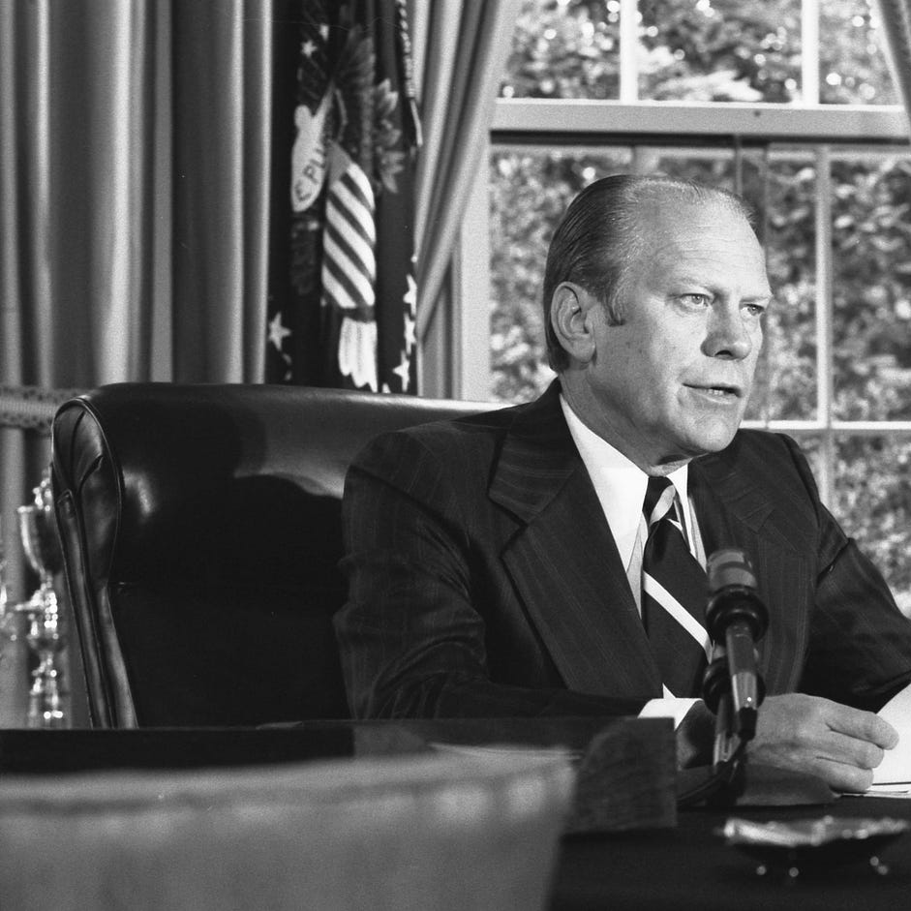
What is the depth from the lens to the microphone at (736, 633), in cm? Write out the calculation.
Opposite edges: (736, 550), (736, 735)
True size across the line of sight ≈ 11.8 cm
Apparent size = 735 - 550 = 185 px
Focal length ≈ 3570 px
Depth = focal length · true size / apparent size = 3570 · 11.8 / 185 = 227.7 cm
